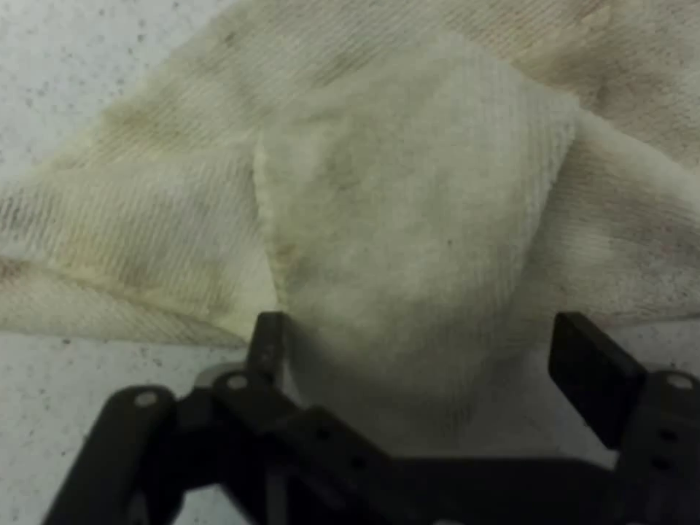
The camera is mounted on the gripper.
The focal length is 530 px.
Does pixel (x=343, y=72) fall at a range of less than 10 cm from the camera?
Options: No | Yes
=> No
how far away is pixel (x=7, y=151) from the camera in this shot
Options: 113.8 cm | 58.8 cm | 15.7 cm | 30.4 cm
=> 15.7 cm
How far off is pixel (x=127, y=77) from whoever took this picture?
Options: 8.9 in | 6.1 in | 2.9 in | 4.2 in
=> 6.1 in
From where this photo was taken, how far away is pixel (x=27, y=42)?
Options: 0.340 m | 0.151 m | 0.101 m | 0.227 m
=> 0.151 m
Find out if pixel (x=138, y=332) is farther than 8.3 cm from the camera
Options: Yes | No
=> Yes
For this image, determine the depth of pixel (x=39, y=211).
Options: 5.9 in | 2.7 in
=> 5.9 in
